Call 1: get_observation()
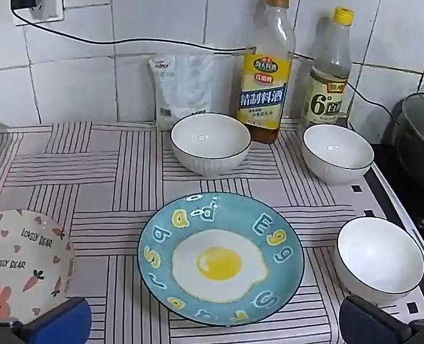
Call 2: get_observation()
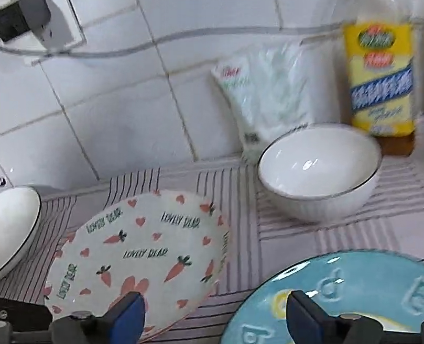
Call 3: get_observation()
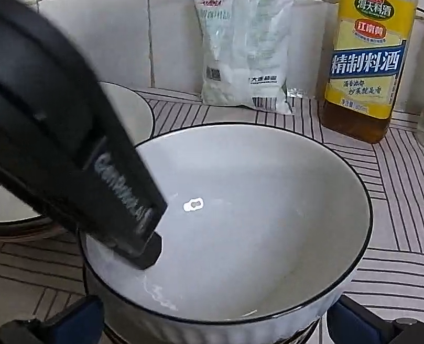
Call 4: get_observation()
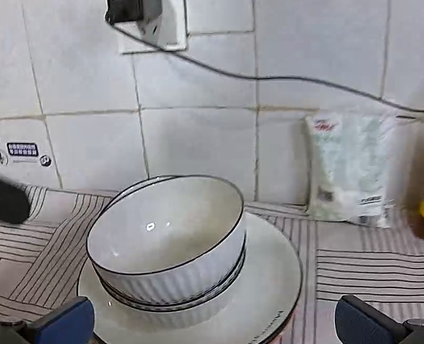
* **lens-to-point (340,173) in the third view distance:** 0.15 metres
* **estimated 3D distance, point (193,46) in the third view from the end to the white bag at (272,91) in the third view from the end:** 0.11 metres
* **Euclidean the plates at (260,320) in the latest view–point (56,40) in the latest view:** 0.42 metres
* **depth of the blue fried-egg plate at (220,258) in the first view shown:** 0.48 metres
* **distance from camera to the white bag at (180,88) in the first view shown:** 0.63 metres
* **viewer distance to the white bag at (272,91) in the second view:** 0.43 metres
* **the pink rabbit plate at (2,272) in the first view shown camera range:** 0.44 metres
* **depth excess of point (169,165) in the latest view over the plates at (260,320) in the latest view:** 0.24 metres
